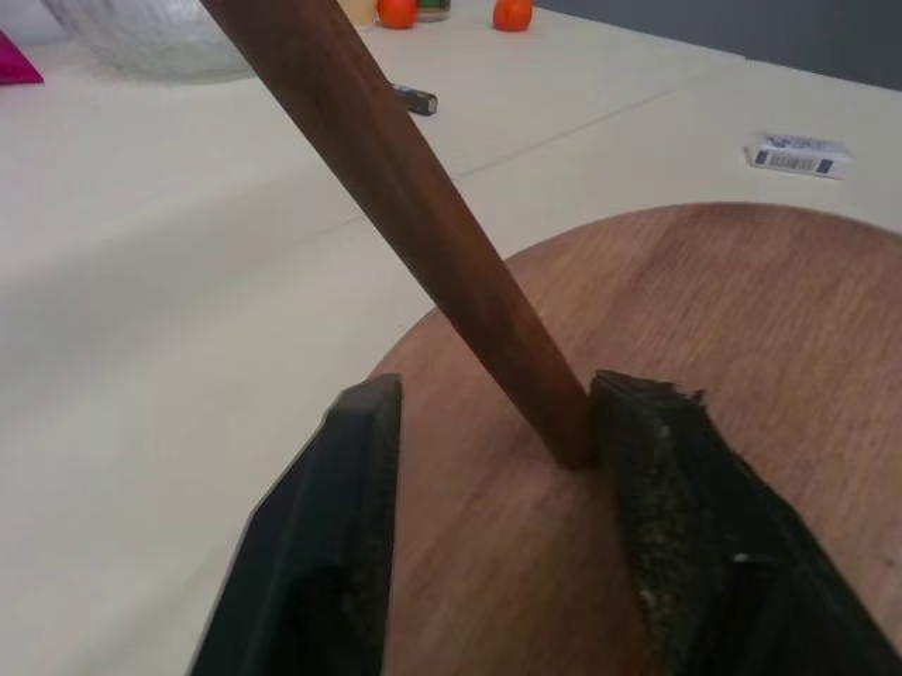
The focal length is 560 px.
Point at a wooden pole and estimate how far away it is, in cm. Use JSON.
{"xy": [302, 45], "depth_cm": 6.2}
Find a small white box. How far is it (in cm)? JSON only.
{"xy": [768, 151], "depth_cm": 33.2}
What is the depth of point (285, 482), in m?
0.070
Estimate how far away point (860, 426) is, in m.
0.100
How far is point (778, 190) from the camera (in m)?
0.314
